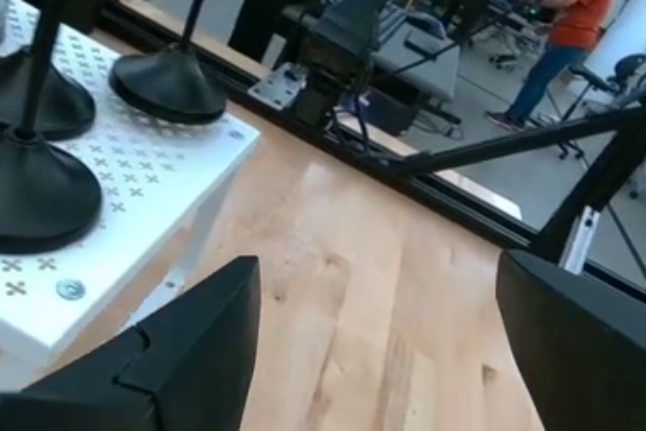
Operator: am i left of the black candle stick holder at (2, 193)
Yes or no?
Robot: no
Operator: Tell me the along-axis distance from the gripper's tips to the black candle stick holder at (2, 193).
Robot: ~85 mm
